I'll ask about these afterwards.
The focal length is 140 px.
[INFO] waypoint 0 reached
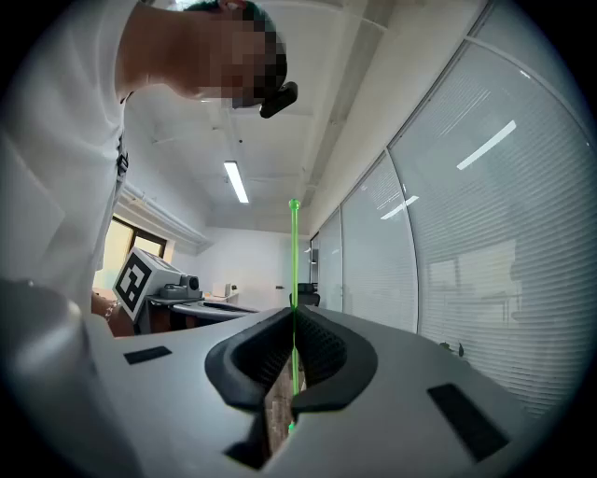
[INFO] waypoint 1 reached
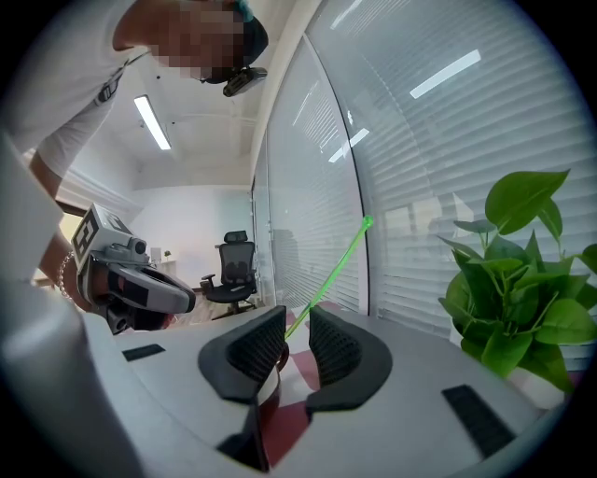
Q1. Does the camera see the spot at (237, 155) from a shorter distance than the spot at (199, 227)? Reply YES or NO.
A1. NO.

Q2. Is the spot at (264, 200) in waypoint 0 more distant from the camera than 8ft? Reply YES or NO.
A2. YES.

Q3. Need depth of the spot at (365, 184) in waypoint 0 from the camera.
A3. Measured from the camera, the spot at (365, 184) in waypoint 0 is 4.5ft away.

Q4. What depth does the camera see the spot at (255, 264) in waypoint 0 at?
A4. The range from the camera to the spot at (255, 264) in waypoint 0 is 11.7ft.

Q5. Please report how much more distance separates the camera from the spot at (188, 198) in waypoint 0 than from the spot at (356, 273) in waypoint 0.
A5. Depth-wise, the spot at (188, 198) in waypoint 0 exceeds the spot at (356, 273) in waypoint 0 by 4.6ft.

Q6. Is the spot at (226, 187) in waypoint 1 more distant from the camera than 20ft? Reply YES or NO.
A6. NO.

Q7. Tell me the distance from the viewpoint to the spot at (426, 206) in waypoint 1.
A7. The spot at (426, 206) in waypoint 1 appears at a camera distance of 0.7ft.

